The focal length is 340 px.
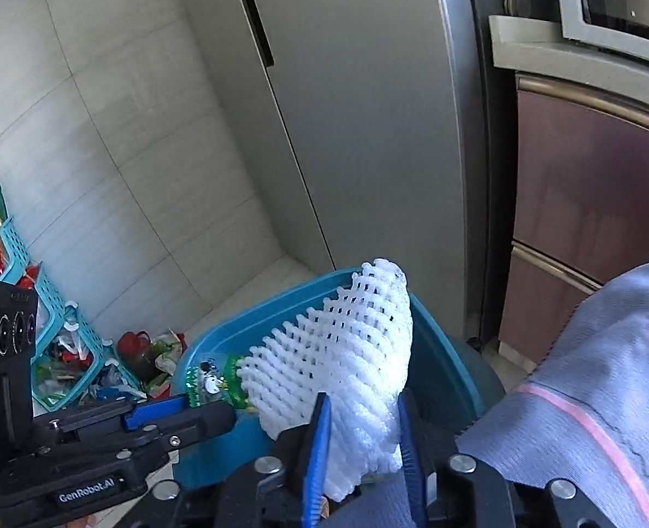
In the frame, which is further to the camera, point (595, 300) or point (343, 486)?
point (595, 300)

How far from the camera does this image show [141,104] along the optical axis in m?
0.932

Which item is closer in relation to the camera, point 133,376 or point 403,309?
point 403,309

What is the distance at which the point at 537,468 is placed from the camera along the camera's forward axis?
0.265 ft

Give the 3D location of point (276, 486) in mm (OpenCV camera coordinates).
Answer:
(-13, 53, 68)

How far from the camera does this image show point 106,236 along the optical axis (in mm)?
1036

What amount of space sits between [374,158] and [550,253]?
375 millimetres

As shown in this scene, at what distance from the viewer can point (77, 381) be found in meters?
0.869

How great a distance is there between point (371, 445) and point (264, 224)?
1336 mm

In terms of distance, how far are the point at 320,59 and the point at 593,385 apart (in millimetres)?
656

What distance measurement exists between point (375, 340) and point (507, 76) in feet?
1.640

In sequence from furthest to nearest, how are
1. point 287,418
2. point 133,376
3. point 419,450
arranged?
point 133,376 → point 287,418 → point 419,450

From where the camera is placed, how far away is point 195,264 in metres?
1.293

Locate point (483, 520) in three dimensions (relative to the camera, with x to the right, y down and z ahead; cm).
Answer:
(3.1, 5.0, 4.6)

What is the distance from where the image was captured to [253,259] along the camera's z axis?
56.73 inches

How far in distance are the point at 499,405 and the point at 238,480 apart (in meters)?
0.114

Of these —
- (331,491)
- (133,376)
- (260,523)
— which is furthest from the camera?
(133,376)

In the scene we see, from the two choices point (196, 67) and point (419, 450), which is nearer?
point (419, 450)

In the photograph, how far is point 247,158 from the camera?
118.1cm

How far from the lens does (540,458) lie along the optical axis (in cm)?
8.3

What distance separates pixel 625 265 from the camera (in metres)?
0.369

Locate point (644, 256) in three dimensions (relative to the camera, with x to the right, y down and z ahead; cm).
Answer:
(46.9, -3.9, 33.0)

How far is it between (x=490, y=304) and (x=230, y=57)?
0.969 m
